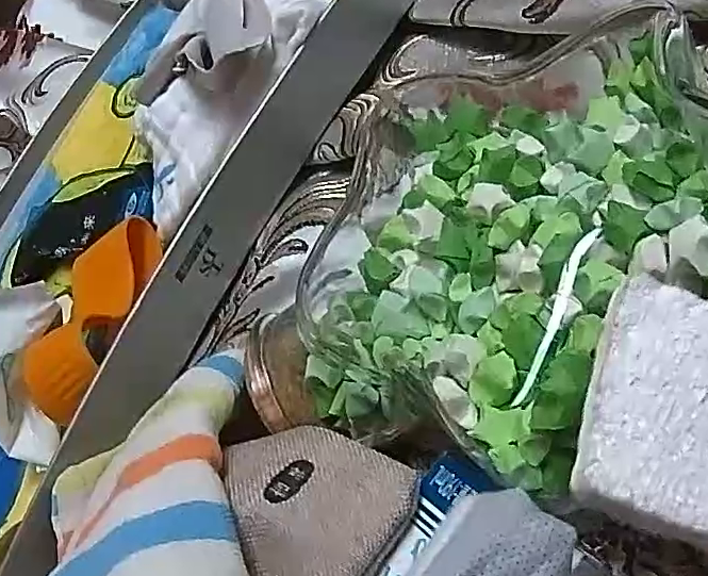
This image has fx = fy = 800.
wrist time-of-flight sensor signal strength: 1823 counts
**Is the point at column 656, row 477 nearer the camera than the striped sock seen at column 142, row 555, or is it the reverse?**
the point at column 656, row 477

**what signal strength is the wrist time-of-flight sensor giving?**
1823 counts

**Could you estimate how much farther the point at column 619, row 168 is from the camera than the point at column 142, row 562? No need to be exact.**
about 3 cm

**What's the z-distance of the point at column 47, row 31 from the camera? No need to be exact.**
about 58 cm

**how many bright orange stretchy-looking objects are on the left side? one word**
one

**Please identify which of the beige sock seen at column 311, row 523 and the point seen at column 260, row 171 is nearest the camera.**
the beige sock

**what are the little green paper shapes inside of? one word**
jar

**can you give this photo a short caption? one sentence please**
a clear jar of folded paper stars lies among socks and other odds and ends on a patterned fabric.

